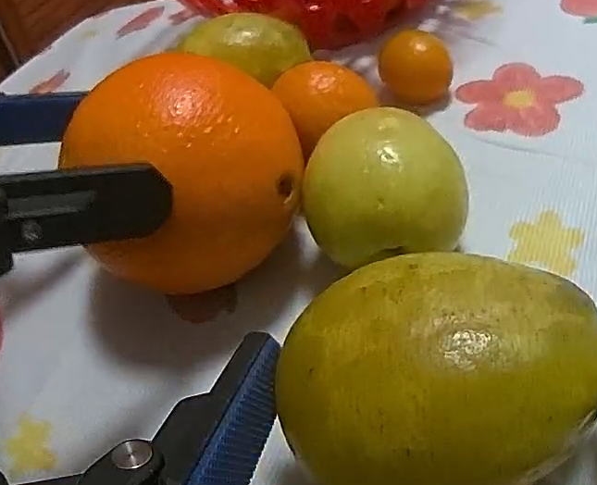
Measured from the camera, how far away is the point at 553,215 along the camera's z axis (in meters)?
0.17

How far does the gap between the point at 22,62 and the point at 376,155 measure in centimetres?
90.4

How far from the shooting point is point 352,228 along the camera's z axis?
150mm

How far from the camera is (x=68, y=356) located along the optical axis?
204mm

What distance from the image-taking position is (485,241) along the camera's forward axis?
173 mm

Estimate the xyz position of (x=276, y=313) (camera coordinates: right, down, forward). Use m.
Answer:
(-0.008, 0.023, 0.183)

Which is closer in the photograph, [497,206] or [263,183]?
[263,183]

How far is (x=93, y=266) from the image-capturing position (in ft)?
0.78

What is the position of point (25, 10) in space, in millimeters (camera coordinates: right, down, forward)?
(-489, -368, 837)

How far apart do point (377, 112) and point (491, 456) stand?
0.352ft

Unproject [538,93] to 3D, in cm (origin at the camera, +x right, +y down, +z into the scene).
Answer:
(9.8, -6.2, 21.6)

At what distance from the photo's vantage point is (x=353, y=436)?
94 mm

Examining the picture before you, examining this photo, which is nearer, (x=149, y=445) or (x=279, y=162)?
(x=149, y=445)

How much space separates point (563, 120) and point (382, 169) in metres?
0.10

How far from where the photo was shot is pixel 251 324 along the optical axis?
0.18 meters

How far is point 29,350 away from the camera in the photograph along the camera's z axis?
214mm

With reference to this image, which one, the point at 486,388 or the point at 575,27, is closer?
the point at 486,388

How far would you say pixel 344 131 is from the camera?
161 mm

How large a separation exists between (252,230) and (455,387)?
8.8 cm

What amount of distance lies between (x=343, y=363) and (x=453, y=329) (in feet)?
0.07

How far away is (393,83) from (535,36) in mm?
85

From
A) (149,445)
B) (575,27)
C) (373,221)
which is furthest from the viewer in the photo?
(575,27)

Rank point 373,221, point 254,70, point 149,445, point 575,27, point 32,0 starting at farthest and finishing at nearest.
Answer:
point 32,0, point 575,27, point 254,70, point 373,221, point 149,445
